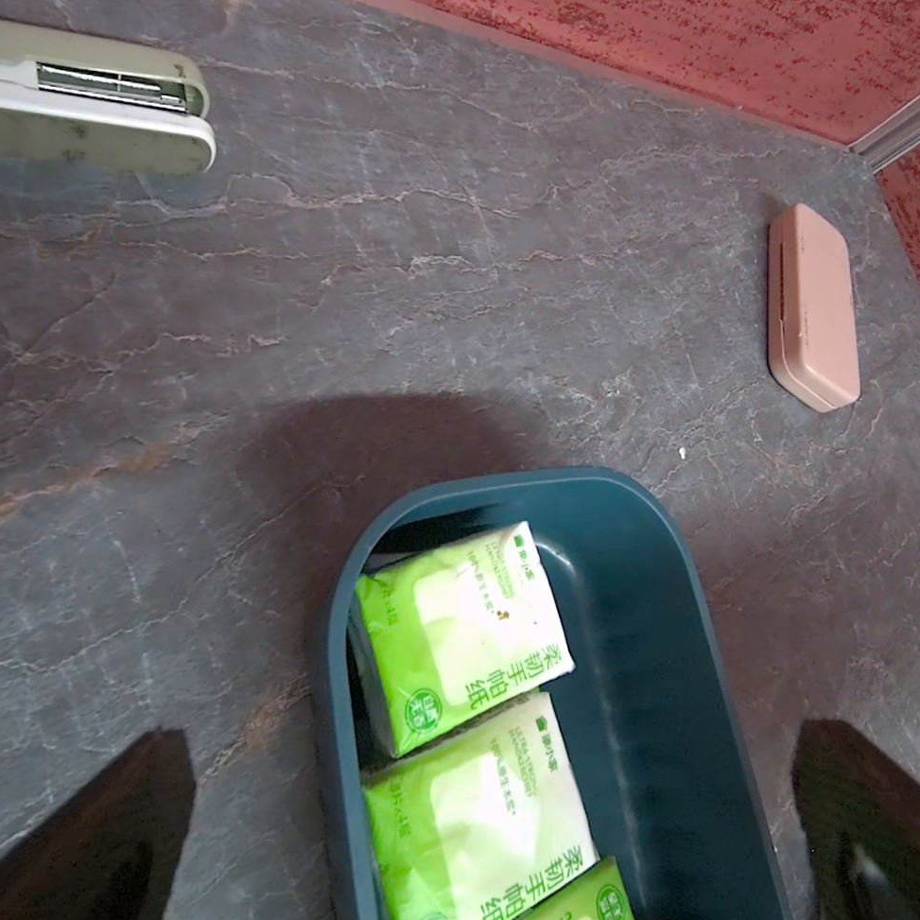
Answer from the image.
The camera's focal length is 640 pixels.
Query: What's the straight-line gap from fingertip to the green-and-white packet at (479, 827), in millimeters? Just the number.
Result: 130
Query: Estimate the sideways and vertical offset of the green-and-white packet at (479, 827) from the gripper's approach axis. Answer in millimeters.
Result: left: 5, down: 115
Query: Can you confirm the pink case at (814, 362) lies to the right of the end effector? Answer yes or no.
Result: Yes
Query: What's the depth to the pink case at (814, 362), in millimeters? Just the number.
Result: 463
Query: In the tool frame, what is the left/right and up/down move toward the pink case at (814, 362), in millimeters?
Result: right: 232, down: 101
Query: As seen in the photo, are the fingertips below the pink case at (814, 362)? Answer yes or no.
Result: Yes
